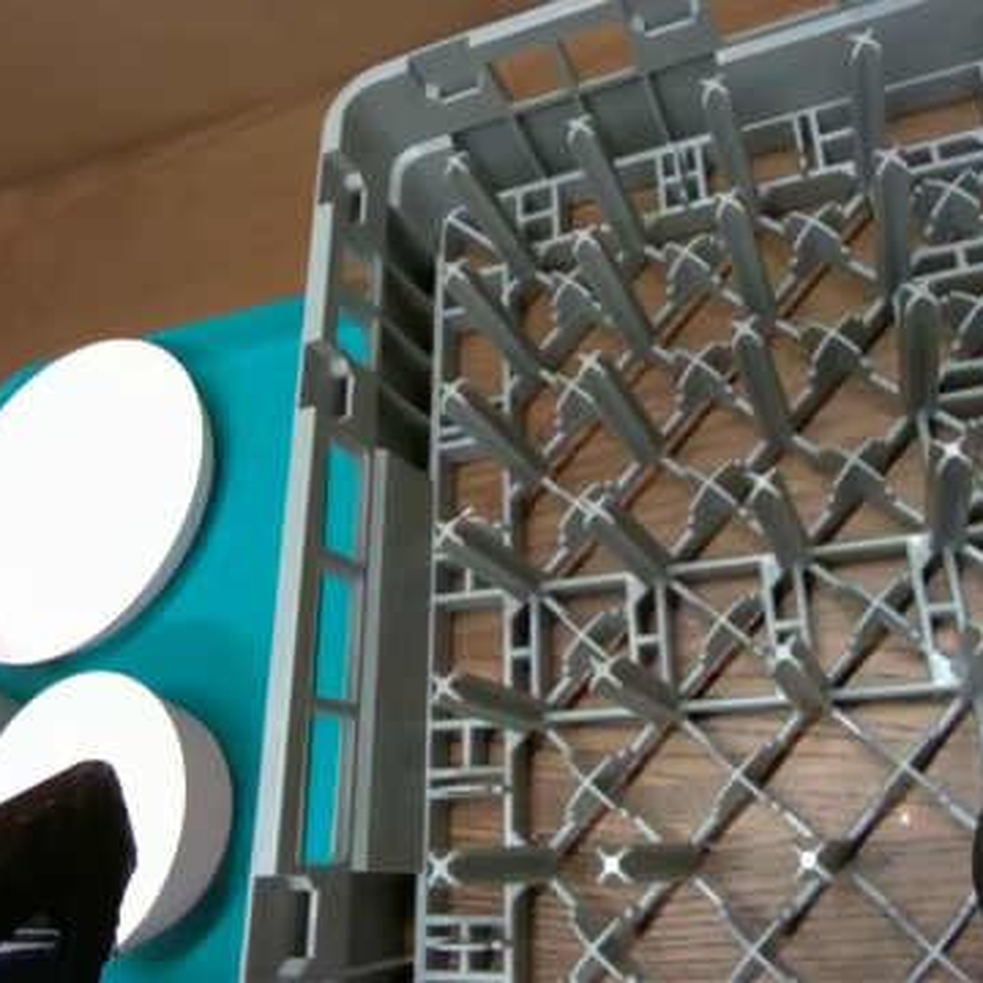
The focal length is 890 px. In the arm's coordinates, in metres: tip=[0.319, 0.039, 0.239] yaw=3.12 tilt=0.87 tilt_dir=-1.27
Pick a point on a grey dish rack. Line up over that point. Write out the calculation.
Grey dish rack: at (542, 219)
Where the gripper would land: (791, 835)
Gap right in the image: about -0.093 m
Gap up in the image: about 0.279 m
Image right, in the arm's axes = (cos(yaw), sin(yaw)) = (cos(3.12), sin(3.12)) = (-1.000, 0.022)
Image up, in the arm's axes = (-sin(yaw), cos(yaw)) = (-0.022, -1.000)
Move = gap right * image right + gap up * image up = -0.093 * (-1.000, 0.022) + 0.279 * (-0.022, -1.000) = (0.087, -0.281) m
Target = tip + move = (0.319, 0.039) + (0.087, -0.281) = (0.406, -0.242) m
Distance to move = sqrt(0.087^2 + (-0.281)^2) = 0.294 m
Lined up before moving (within 0.02 m)? 0.294 >= 0.02, so no
